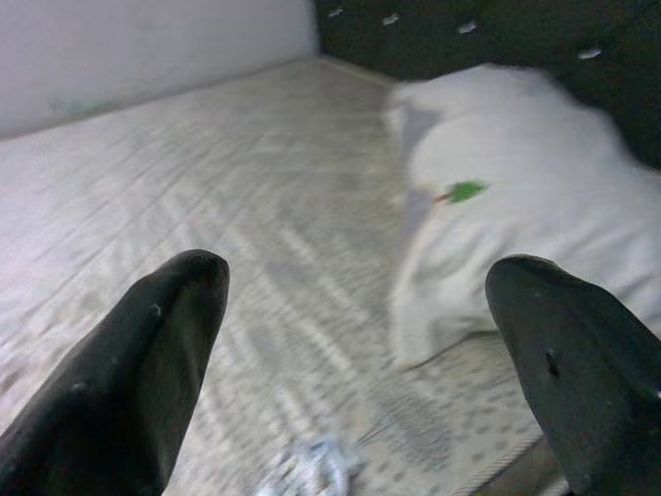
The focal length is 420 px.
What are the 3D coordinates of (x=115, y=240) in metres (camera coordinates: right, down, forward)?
(-0.374, -0.017, 0.715)

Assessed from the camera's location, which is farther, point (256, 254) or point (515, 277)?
point (256, 254)

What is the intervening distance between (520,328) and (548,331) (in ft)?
0.039

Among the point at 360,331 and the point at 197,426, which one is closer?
the point at 197,426

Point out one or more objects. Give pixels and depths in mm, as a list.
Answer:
- wrapper [311,466]: 396 mm
- small green tag [465,191]: 492 mm

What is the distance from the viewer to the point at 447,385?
448 mm

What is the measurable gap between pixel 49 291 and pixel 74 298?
0.054 metres

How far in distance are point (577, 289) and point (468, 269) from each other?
1.279 ft

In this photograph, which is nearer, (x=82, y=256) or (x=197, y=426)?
(x=197, y=426)

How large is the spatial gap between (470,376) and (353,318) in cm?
15.3

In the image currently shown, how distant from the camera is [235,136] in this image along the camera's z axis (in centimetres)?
99.6

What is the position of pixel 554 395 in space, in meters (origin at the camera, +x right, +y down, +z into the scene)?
(0.040, 0.026, 0.076)

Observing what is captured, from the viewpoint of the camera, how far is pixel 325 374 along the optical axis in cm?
47.1

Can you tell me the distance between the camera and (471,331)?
47.2cm

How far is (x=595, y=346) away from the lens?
0.063 metres

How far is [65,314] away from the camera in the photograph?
589mm

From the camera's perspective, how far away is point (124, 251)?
689 mm

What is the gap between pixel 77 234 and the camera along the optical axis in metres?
0.741
